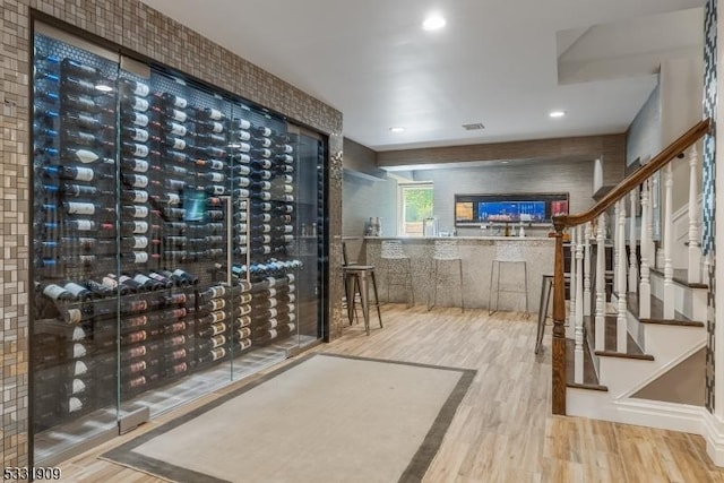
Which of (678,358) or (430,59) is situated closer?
(678,358)

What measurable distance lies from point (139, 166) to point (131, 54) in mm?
652

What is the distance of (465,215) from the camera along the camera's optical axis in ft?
27.4

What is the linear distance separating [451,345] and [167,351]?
2687mm

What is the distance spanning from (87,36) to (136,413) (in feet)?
6.96

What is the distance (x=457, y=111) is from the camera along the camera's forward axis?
4.88m

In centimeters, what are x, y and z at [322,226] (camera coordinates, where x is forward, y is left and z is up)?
(458, 41, 16)

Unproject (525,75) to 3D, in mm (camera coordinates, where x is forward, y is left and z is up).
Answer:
(3762, -1422, 1446)

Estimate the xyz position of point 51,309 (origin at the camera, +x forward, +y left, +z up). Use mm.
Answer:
(2219, 1593, -348)

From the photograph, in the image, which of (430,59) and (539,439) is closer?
(539,439)

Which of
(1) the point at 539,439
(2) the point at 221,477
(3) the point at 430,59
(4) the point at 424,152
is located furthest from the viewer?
(4) the point at 424,152

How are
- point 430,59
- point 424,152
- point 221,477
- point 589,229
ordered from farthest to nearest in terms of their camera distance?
point 424,152 > point 430,59 > point 589,229 > point 221,477

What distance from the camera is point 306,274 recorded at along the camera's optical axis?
4414mm

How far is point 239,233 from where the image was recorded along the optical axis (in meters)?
3.51

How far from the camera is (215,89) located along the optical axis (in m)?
3.19

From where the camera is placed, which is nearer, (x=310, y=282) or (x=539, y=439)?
(x=539, y=439)

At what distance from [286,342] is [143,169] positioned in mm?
2118

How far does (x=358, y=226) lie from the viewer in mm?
7766

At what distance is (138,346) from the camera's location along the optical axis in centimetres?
280

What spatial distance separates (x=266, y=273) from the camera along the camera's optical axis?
391 centimetres

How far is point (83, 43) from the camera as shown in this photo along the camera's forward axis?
229 centimetres

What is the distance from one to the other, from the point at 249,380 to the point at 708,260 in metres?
3.08

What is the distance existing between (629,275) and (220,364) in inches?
137
